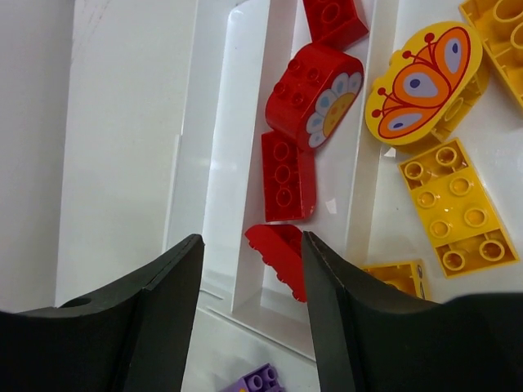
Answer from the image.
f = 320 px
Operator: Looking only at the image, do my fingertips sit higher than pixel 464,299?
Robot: Yes.
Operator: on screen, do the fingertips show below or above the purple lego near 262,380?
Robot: In the picture, the fingertips are above the purple lego near 262,380.
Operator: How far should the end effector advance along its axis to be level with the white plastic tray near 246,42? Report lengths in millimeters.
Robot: I'd say 205mm.
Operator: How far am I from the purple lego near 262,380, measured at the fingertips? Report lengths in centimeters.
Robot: About 14.7cm straight-line.
